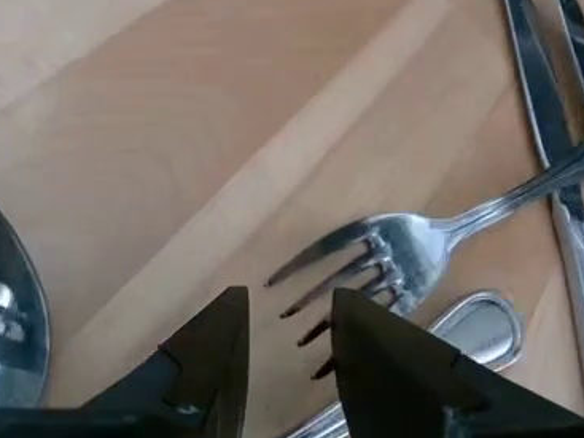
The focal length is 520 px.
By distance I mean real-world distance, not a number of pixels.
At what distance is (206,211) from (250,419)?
49 millimetres

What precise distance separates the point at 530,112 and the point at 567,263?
0.055 meters

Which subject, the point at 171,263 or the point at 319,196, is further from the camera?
the point at 319,196

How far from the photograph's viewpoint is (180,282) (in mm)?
115

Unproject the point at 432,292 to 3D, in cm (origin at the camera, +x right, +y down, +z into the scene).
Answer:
(3.8, 2.0, 14.9)

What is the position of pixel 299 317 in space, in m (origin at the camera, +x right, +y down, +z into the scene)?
(0.001, 0.024, 0.127)

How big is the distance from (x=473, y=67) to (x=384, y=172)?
0.066m

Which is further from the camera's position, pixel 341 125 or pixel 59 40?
pixel 341 125

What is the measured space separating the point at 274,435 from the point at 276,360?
16mm

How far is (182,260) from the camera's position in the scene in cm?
11.7

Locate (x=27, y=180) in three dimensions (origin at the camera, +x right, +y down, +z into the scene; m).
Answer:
(-0.057, -0.008, 0.105)

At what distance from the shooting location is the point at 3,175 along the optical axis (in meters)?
0.103

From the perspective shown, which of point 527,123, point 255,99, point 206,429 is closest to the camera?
point 206,429

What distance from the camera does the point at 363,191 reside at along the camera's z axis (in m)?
0.149

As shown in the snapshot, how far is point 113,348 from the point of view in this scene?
10.3 centimetres

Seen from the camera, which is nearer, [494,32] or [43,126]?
[43,126]

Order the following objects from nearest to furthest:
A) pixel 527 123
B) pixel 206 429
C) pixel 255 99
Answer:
pixel 206 429 < pixel 255 99 < pixel 527 123

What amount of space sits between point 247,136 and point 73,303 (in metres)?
0.062

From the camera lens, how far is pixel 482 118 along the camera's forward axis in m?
0.185

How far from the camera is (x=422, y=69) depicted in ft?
0.586

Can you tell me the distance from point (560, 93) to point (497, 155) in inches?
2.06

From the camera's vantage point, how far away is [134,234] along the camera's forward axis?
113mm

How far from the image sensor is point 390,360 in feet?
0.239
